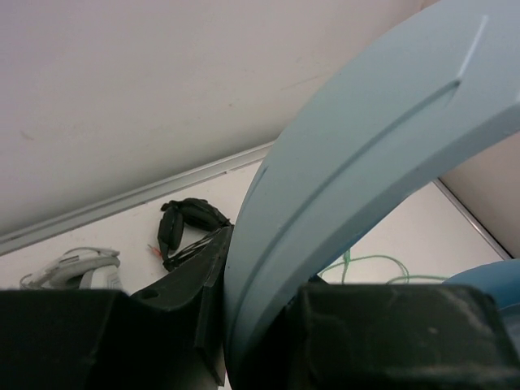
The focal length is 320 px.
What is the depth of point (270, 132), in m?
0.860
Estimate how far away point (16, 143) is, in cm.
55.2
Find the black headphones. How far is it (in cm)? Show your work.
Pixel: (193, 211)
Opposite edges: (159, 246), (210, 204)
Apparent size = √((210 − 159)² + (246 − 204)²) = 66 px
Real size ≈ 13.0 cm
Distance = focal length × real size ÷ apparent size = 320 × 13.0 ÷ 66 = 63.0 cm
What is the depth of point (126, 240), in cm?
67.5
